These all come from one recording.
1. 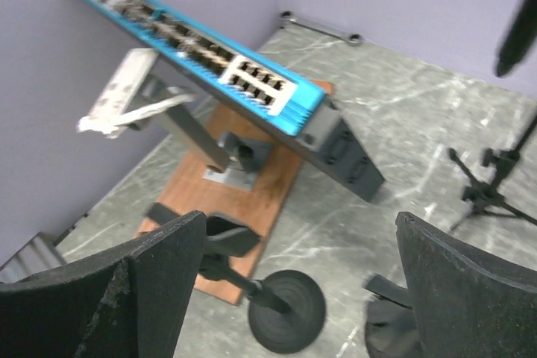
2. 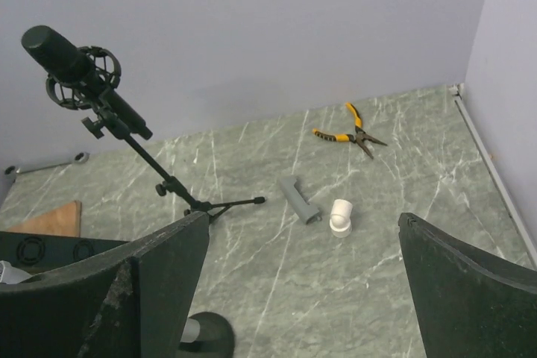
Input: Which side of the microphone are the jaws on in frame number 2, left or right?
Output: right
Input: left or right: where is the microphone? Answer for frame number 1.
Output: right
